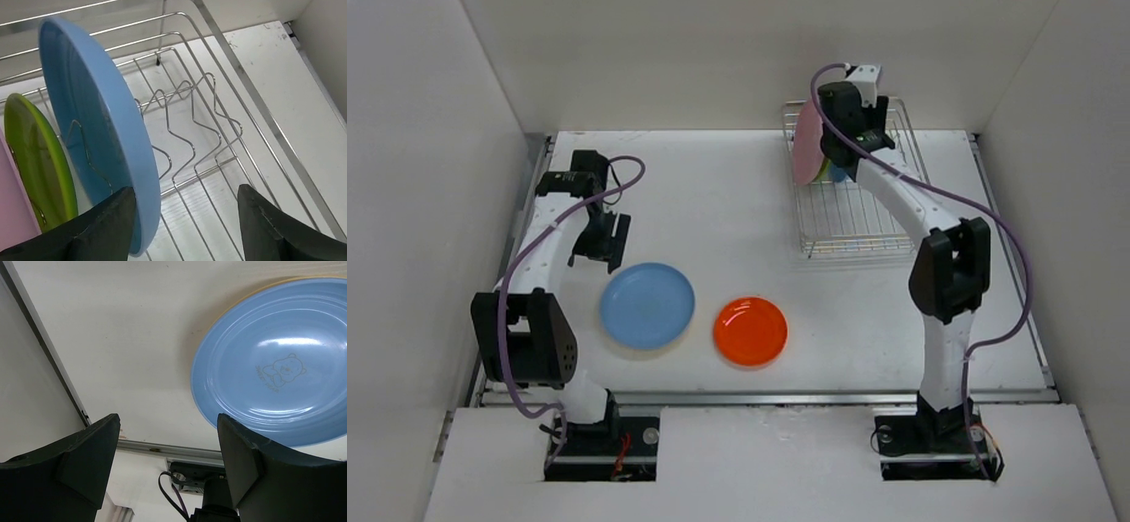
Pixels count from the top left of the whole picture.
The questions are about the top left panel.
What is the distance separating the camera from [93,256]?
0.090 m

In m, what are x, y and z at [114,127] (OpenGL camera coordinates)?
(-0.032, 0.001, -0.171)

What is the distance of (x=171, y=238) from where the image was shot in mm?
341

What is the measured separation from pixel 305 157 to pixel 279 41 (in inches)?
7.80

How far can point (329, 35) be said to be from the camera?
1.592 feet

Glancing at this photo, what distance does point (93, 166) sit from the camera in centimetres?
31.0

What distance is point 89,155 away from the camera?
0.317 metres

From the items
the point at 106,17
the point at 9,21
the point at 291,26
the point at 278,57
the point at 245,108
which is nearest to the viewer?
the point at 9,21

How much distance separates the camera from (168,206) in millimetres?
356

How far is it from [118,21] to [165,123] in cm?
13.2

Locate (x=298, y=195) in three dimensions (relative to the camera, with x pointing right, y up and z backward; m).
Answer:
(0.159, -0.083, -0.372)

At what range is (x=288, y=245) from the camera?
70 mm

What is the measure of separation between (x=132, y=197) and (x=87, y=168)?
0.656 feet

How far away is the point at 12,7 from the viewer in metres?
0.291

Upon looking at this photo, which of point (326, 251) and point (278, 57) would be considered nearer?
point (326, 251)

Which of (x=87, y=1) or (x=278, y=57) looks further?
(x=278, y=57)

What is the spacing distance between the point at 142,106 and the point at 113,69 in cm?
21.4

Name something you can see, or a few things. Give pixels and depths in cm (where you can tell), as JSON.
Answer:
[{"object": "rack", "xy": [245, 88]}, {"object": "lime green plate", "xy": [41, 158], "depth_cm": 30.3}, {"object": "blue plate", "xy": [99, 119]}]
